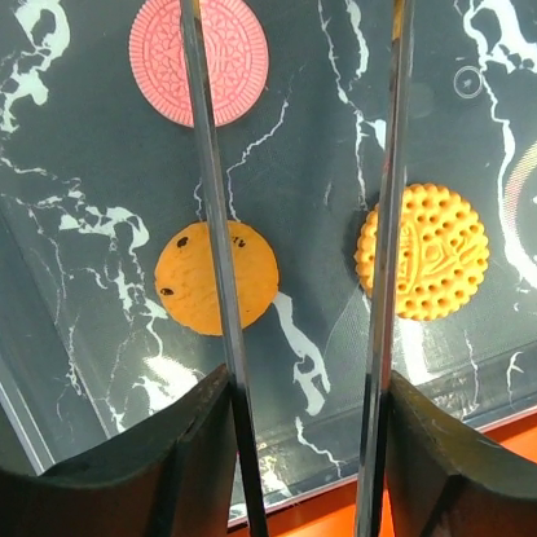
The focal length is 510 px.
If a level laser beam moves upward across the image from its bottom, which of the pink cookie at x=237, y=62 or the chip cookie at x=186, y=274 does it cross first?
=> the chip cookie
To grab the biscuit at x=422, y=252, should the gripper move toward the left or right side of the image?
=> right
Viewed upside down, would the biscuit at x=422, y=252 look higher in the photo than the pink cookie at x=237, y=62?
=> yes
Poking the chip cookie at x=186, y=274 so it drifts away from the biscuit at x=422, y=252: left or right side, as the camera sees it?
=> right
